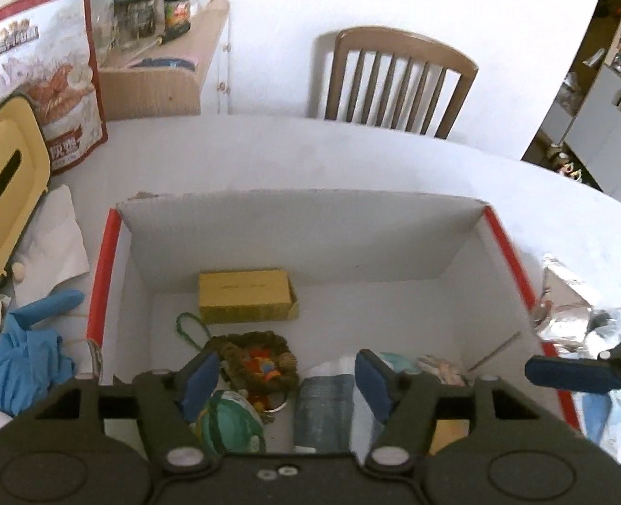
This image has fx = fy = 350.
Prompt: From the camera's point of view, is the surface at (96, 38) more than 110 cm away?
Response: no

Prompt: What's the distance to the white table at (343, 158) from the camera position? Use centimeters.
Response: 42.9 cm

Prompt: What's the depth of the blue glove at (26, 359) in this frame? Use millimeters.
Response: 188 mm

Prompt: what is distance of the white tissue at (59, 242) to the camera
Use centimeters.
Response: 28.4 cm

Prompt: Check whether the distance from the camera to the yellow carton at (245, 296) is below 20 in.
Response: yes

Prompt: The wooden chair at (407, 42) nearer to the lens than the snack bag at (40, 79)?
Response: no

